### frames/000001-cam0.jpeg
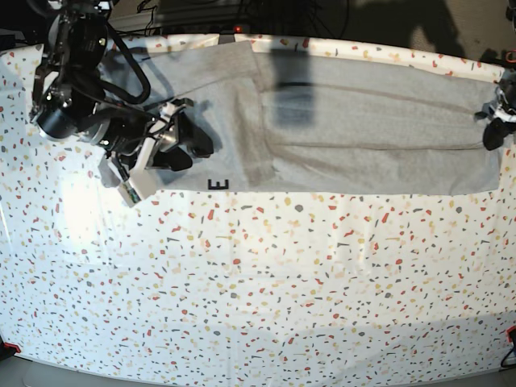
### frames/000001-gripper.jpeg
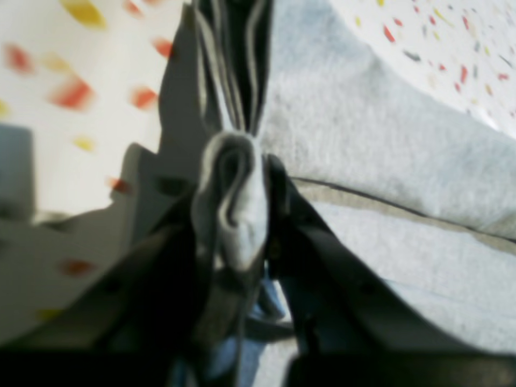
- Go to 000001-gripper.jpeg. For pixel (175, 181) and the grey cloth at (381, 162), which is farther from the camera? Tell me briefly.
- The grey cloth at (381, 162), by depth.
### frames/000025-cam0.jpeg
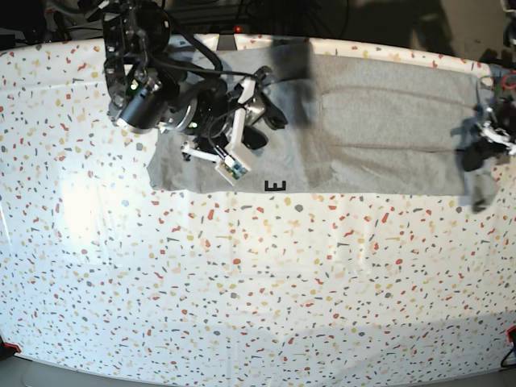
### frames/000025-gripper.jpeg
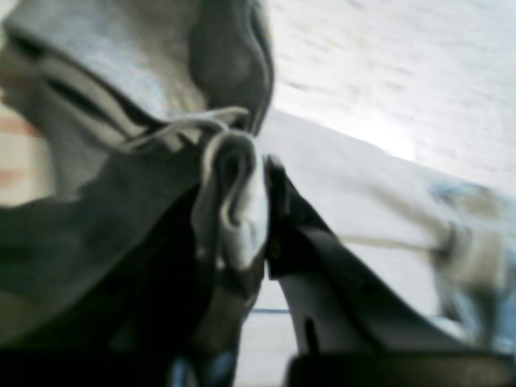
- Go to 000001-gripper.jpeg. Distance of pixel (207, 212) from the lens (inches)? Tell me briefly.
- Maybe 3.5 inches.
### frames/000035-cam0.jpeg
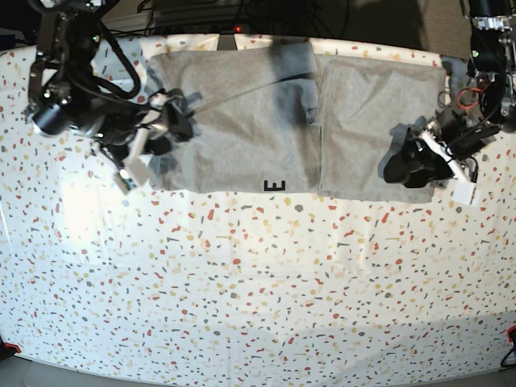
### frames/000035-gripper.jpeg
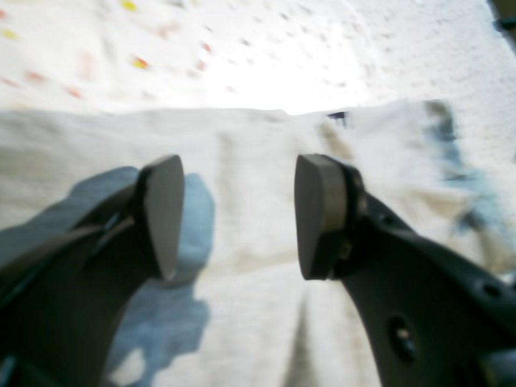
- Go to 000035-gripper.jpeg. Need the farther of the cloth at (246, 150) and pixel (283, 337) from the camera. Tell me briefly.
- The cloth at (246, 150), by depth.
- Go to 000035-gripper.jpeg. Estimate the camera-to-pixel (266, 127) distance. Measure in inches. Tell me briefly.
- Maybe 9.1 inches.
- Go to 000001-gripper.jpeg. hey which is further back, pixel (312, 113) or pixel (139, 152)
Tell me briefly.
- Pixel (312, 113).
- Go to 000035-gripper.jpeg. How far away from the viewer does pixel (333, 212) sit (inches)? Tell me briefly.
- Roughly 3.3 inches from the viewpoint.
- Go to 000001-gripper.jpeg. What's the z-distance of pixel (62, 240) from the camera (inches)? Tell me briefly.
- Roughly 3.7 inches.
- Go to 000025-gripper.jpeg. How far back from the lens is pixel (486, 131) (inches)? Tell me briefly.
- The depth is 14.8 inches.
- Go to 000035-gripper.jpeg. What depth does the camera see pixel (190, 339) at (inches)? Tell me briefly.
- Maybe 6.4 inches.
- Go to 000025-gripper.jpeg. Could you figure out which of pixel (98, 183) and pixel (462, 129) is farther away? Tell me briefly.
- Pixel (462, 129) is further.
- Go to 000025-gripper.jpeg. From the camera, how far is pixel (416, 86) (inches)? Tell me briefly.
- Pixel (416, 86) sits about 12.4 inches away.
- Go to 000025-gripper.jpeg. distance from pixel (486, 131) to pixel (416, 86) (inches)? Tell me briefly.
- Estimated: 5.5 inches.
